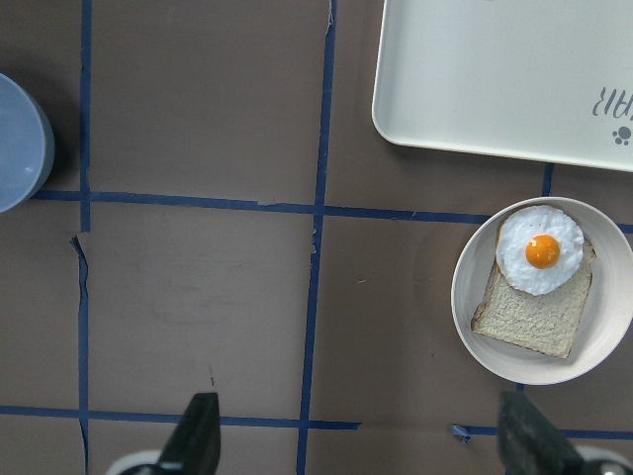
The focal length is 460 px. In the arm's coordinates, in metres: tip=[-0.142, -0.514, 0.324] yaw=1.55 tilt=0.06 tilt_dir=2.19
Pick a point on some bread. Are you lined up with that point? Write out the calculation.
Bread: at (541, 324)
Where the gripper would land: (318, 269)
Offset right in the image ≈ 0.233 m
Offset up in the image ≈ -0.062 m
Image right, in the arm's axes = (cos(yaw), sin(yaw)) = (cos(1.55), sin(1.55)) = (0.021, 1.000)
Image up, in the arm's axes = (-sin(yaw), cos(yaw)) = (-1.000, 0.021)
Move = offset right · image right + offset up · image up = 0.233 · (0.021, 1.000) + (-0.062) · (-1.000, 0.021) = (0.067, 0.232) m
Target = tip + move = (-0.142, -0.514) + (0.067, 0.232) = (-0.075, -0.282) m
Distance to move = √(0.067² + 0.232²) = 0.241 m
Lined up (within 0.02 m)? 0.241 ≥ 0.02, so no
